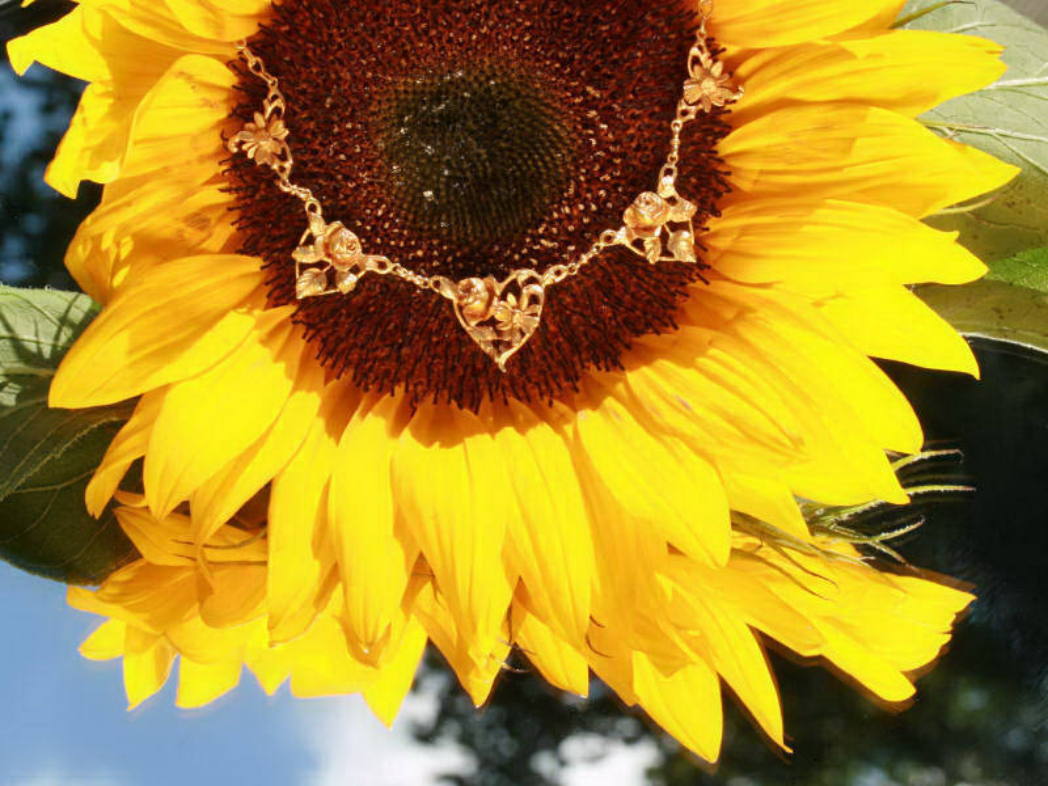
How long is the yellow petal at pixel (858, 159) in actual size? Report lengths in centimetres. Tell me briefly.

6.4 cm.

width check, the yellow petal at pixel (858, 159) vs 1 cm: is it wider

yep

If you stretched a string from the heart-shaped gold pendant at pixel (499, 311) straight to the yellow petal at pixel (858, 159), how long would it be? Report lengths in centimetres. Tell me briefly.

The distance is about 8.4 cm.

